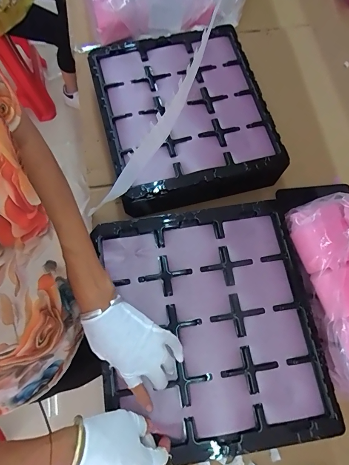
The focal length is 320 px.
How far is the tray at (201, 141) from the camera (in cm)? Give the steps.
Opposite edges: (170, 36), (210, 200)
Actual size: about 36.2 cm
Size in pixels = sqrt((210 - 170)^2 + (200 - 36)^2) = 169 px
Depth = focal length * actual size / size in pixels = 320 * 36.2 / 169 = 68.5 cm
